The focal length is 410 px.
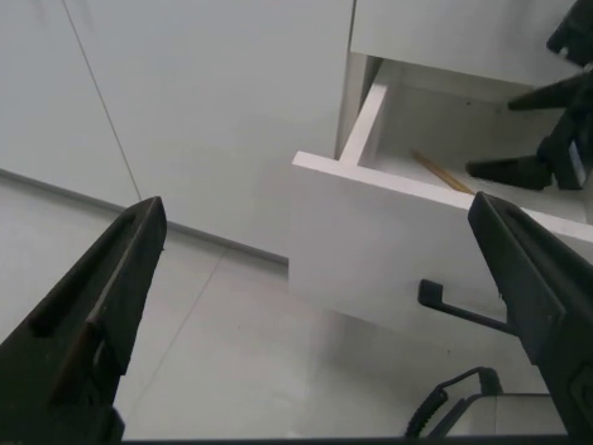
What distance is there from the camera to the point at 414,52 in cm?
43.1

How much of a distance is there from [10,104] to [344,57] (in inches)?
23.19

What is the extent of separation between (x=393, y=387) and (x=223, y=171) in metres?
0.46

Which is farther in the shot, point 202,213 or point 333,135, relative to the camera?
point 202,213

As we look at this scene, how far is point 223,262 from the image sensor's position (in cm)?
86.7

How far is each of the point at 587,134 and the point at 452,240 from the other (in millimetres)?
146

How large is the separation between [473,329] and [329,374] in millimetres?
370

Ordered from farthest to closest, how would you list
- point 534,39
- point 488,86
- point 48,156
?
1. point 48,156
2. point 488,86
3. point 534,39

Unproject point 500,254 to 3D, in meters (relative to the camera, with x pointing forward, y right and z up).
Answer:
(0.114, 0.055, -0.009)

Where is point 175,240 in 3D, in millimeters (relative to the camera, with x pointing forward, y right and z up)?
(906, -267, -39)

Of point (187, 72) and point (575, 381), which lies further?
point (187, 72)

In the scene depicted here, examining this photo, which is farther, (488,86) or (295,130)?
(488,86)

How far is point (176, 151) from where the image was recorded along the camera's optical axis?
2.155ft

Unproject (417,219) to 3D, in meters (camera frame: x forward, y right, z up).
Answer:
(0.338, 0.097, 0.003)

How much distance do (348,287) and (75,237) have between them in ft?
2.29

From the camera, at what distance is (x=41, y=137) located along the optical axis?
739 millimetres

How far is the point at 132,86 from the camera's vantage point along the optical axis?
58.5 cm

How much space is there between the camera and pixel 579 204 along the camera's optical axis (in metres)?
0.55

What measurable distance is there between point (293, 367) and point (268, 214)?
0.28 m

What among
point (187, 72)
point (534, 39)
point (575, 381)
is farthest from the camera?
point (187, 72)

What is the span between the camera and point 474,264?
0.35 metres

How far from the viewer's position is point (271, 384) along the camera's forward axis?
2.359ft

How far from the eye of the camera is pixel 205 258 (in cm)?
87.2
